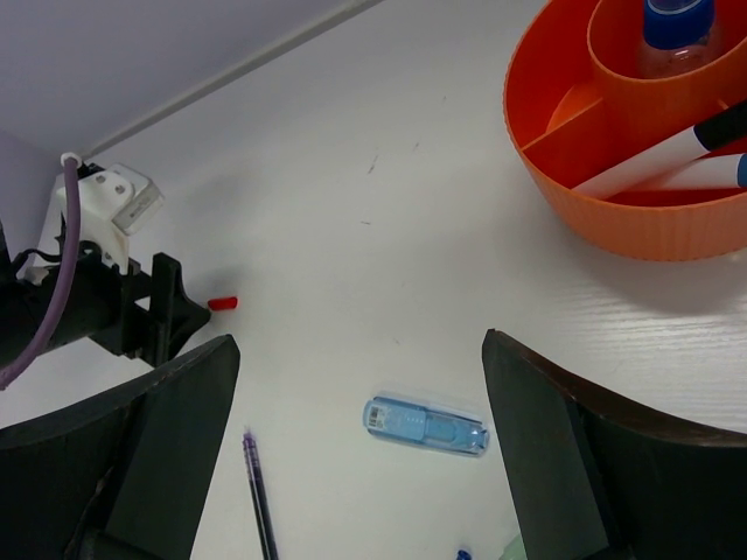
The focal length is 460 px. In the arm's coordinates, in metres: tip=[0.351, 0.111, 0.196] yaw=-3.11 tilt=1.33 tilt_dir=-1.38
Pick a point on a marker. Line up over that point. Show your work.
Marker: at (721, 128)
Spot straight below the gripper: (518, 407)
Error right in the picture ≈ 0.120 m
Error up in the picture ≈ 0.078 m
Picture right, in the arm's axes = (cos(yaw), sin(yaw)) = (cos(-3.11), sin(-3.11)) = (-1.000, -0.032)
Picture up, in the arm's axes = (-sin(yaw), cos(yaw)) = (0.032, -1.000)
Move = error right * picture right + error up * picture up = 0.120 * (-1.000, -0.032) + 0.078 * (0.032, -1.000) = (-0.118, -0.082) m
New position = tip + move = (0.351, 0.111) + (-0.118, -0.082) = (0.233, 0.029) m
Distance to move = sqrt((-0.118)^2 + (-0.082)^2) = 0.144 m
Lined up before moving (within 0.02 m)? 0.144 >= 0.02, so no
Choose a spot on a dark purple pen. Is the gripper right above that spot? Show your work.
Dark purple pen: at (250, 446)
Spot straight below the gripper: (518, 407)
Error right in the picture ≈ -0.222 m
Error up in the picture ≈ -0.012 m
Picture right, in the arm's axes = (cos(yaw), sin(yaw)) = (cos(-3.11), sin(-3.11)) = (-1.000, -0.032)
Picture up, in the arm's axes = (-sin(yaw), cos(yaw)) = (0.032, -1.000)
Move = error right * picture right + error up * picture up = -0.222 * (-1.000, -0.032) + (-0.012) * (0.032, -1.000) = (0.222, 0.019) m
New position = tip + move = (0.351, 0.111) + (0.222, 0.019) = (0.573, 0.130) m
Distance to move = sqrt(0.222^2 + 0.019^2) = 0.223 m
Lined up (within 0.02 m)? 0.223 >= 0.02, so no
